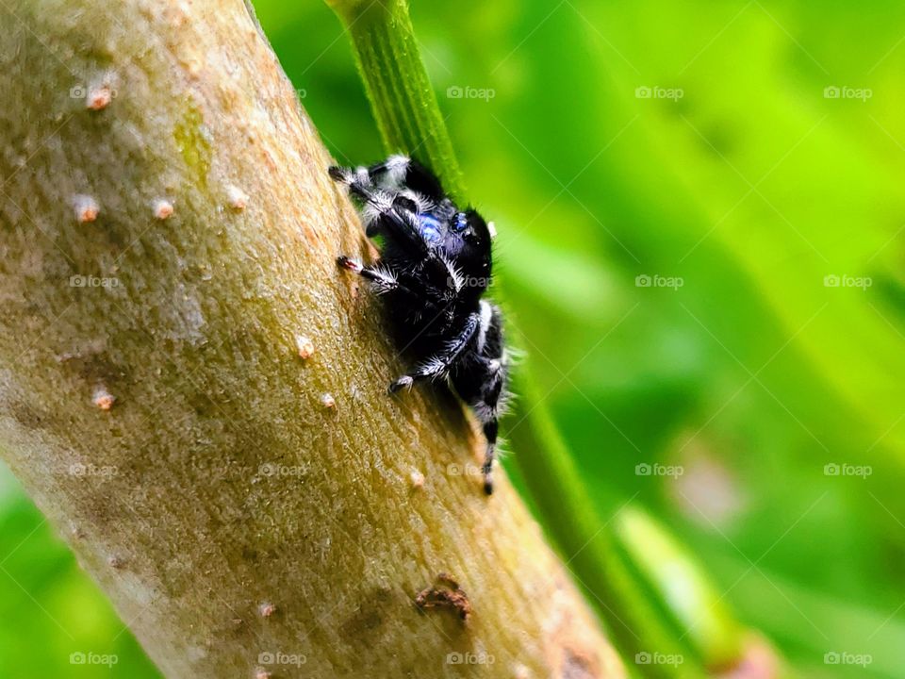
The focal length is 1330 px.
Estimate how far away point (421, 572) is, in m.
0.043
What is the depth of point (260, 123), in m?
0.040
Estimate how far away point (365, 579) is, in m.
0.042
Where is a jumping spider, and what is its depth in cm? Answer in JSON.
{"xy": [435, 286], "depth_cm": 4.8}
